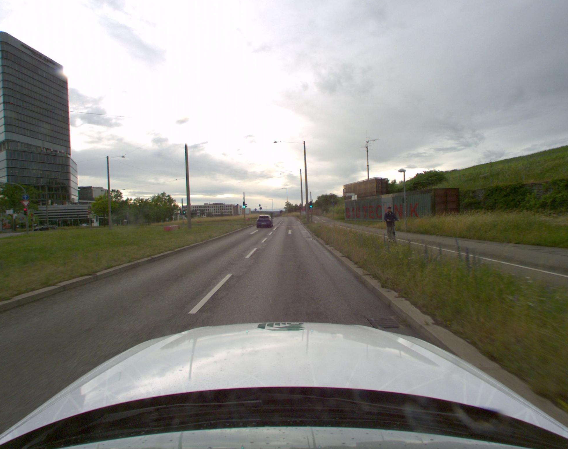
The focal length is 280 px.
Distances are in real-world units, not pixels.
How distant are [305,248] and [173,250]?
569 centimetres

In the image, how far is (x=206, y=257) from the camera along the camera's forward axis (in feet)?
34.1

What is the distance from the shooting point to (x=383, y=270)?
677cm

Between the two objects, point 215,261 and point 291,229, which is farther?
point 291,229

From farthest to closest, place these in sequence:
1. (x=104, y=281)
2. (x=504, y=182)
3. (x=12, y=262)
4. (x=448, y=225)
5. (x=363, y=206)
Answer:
(x=363, y=206) > (x=504, y=182) > (x=448, y=225) > (x=12, y=262) > (x=104, y=281)

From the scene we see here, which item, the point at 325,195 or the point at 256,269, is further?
the point at 325,195

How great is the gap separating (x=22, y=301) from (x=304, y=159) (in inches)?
1516

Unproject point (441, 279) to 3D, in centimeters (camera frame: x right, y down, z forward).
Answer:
(244, 83, 446)

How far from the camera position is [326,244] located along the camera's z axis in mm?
13490

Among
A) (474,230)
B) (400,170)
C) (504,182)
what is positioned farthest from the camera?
(504,182)

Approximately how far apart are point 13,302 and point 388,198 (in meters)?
31.6

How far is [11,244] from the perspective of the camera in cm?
1291

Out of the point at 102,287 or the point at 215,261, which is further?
the point at 215,261

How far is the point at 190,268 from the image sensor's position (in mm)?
8142

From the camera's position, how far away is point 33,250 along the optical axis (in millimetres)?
10471

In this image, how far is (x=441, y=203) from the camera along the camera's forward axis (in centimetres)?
2512

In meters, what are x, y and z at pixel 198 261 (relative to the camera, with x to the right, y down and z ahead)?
(-2.88, 1.22, 9.41)

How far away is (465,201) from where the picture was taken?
86.9 feet

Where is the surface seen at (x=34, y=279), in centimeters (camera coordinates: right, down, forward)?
(-545, 119, 603)

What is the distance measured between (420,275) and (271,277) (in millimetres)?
3340

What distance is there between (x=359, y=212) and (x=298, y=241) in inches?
942

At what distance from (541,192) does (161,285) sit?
25.9m

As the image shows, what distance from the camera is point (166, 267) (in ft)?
27.3
